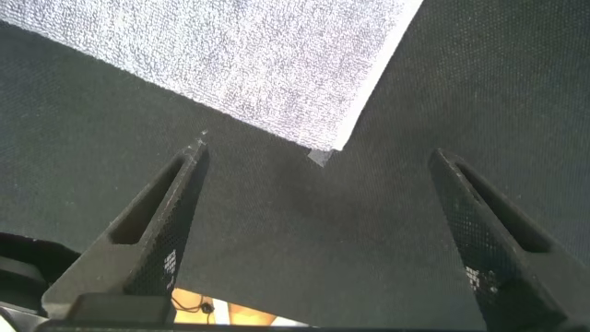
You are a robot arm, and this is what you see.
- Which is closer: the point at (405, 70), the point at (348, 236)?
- the point at (405, 70)
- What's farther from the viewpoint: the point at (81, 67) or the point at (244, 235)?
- the point at (244, 235)
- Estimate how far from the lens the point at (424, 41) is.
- 167 millimeters
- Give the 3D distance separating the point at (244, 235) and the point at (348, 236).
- 81 millimeters
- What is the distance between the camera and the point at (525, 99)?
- 179 millimeters
